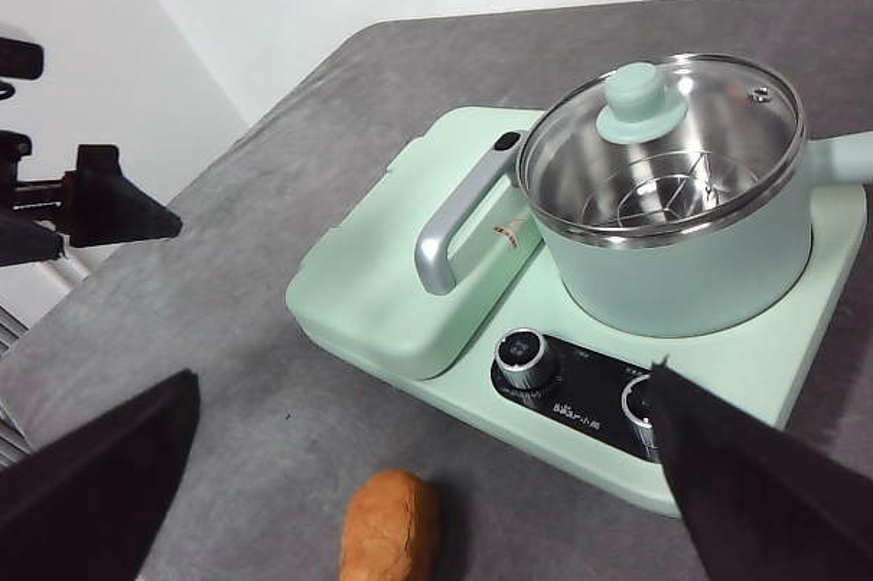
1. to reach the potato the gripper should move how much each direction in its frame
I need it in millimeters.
left 19; down 231; forward 186
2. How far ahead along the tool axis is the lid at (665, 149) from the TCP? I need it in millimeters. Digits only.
244
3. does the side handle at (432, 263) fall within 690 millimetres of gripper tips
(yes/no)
Yes.
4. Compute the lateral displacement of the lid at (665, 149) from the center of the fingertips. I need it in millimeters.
right 132
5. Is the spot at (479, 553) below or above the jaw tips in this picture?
Below.
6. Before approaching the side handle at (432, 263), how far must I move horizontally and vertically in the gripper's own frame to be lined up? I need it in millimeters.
right 6; down 103
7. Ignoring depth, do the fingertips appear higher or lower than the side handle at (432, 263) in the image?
Lower.
